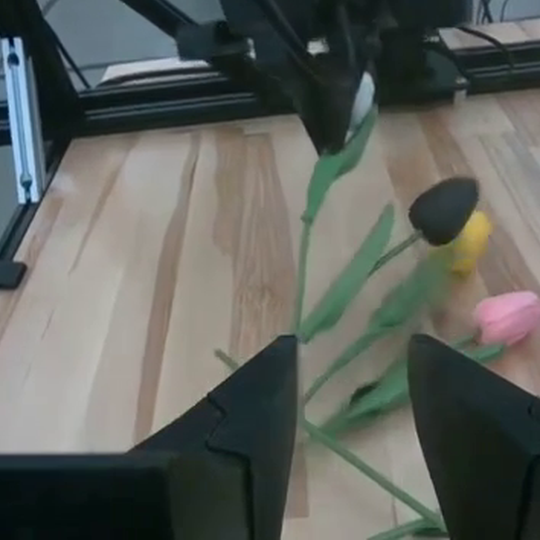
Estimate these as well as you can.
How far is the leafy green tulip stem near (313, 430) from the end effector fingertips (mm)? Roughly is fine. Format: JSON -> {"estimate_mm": 187}
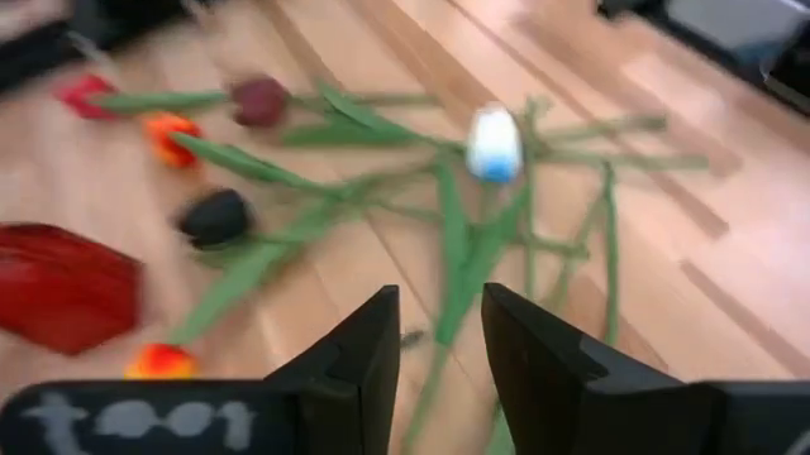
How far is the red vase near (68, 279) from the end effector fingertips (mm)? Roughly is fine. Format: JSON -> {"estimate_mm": 221}
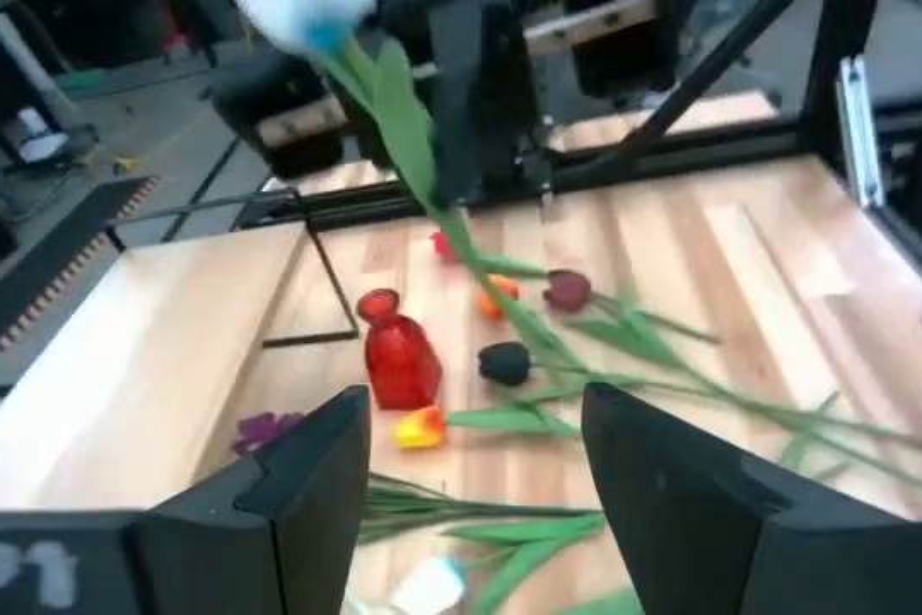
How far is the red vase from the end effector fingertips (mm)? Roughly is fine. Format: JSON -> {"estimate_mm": 356}
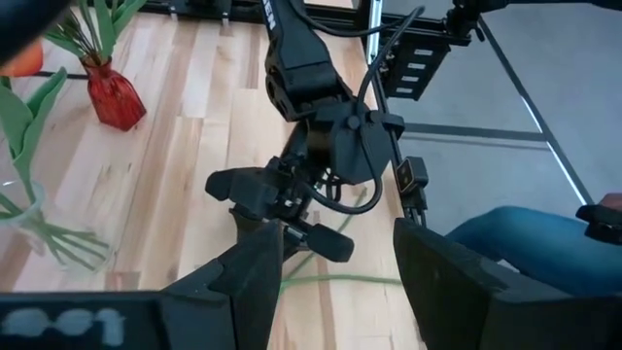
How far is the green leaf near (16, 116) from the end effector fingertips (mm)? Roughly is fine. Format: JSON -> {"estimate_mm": 231}
